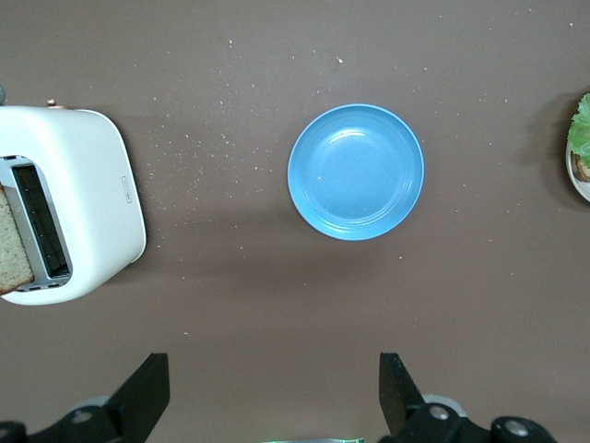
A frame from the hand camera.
> Pushing the toaster at [66, 175] rightward: does that bring it nearer the image centre?
Yes.
> After a top-bottom mirror of this image, would the toaster at [66, 175] sit in the left or right half?
Left.
> To extend this photo's scene beyond the gripper, continuing away from the bread slice at [15, 268], should I add canvas on the right or left edge?
Right.
> If you stood opposite the camera facing the lens, which side is the bread slice at [15, 268] on, right or left?
Right.
